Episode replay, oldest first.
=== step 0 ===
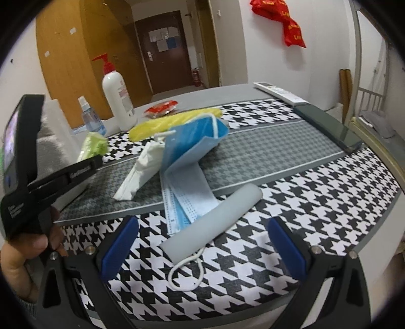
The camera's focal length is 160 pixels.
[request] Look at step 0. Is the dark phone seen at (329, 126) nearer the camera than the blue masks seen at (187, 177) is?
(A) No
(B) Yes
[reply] A
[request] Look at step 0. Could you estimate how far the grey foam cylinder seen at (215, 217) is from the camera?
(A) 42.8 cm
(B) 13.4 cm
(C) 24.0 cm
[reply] B
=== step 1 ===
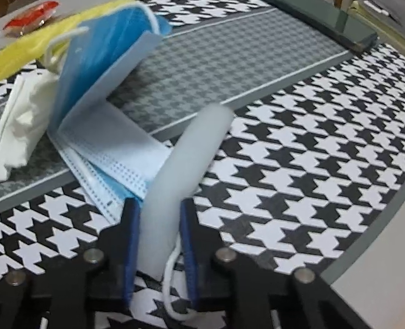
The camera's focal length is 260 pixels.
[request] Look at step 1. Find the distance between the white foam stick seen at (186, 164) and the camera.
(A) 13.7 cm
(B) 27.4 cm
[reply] A
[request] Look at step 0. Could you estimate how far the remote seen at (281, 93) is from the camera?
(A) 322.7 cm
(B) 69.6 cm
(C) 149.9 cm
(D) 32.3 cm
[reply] D
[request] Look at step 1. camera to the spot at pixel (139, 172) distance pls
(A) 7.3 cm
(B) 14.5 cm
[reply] B
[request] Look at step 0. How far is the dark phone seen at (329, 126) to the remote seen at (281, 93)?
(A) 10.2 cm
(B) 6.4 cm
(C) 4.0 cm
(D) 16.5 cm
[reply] D
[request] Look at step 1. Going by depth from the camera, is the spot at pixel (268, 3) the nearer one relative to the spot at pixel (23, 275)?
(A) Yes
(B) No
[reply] B
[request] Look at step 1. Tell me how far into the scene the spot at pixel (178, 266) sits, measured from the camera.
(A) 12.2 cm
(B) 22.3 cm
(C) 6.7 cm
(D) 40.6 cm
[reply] A
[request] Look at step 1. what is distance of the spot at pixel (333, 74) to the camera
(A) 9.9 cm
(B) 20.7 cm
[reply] B
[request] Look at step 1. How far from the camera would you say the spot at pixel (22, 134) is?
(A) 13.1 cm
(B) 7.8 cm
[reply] A
